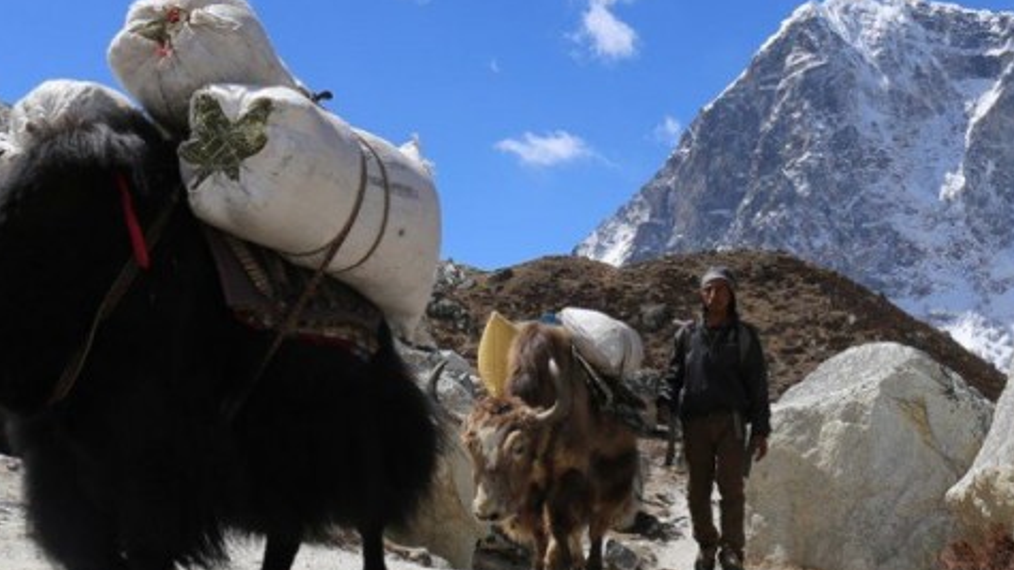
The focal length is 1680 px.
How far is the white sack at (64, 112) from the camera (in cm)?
482.8
